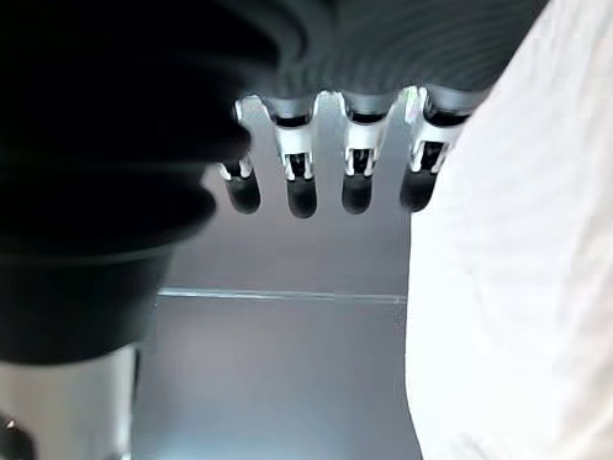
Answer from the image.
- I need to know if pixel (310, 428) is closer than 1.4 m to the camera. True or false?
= False.
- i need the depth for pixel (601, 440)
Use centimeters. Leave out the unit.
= 29.7
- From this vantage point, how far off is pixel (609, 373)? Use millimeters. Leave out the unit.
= 298
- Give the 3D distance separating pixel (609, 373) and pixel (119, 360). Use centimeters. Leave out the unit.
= 36.0
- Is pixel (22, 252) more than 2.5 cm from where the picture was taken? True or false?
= True.
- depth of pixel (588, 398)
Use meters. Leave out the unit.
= 0.315
